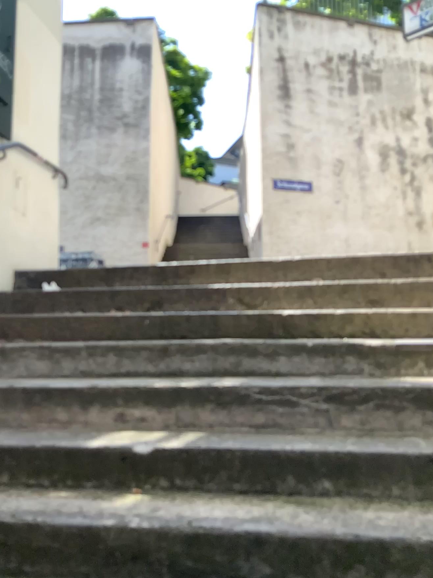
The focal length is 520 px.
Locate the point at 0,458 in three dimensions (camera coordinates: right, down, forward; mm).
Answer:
(-772, 607, 1834)

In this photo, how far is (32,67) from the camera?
12.8 feet

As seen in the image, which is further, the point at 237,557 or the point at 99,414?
the point at 99,414

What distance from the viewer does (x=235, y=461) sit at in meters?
1.70

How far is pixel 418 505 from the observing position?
149cm

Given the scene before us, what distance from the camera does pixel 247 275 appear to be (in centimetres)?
303

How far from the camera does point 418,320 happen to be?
2.48 meters

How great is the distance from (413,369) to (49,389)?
1501 millimetres

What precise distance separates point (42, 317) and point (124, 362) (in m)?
0.84

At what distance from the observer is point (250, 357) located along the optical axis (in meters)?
2.32

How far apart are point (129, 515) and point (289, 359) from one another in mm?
1040

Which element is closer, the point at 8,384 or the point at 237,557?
the point at 237,557

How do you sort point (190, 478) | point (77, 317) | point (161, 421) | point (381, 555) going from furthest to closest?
1. point (77, 317)
2. point (161, 421)
3. point (190, 478)
4. point (381, 555)

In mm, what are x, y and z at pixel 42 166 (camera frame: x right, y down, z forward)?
(-1329, -932, 3943)

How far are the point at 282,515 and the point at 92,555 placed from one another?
541 mm

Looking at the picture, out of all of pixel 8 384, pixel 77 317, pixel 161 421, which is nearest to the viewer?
pixel 161 421

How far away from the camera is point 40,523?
1.46 m

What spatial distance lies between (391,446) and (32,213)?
3.04 metres

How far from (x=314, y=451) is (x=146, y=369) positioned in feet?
2.90

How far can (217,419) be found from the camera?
197cm

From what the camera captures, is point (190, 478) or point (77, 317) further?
point (77, 317)

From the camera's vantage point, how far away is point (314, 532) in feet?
4.46

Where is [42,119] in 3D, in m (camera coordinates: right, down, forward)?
(-1.33, -1.29, 3.96)
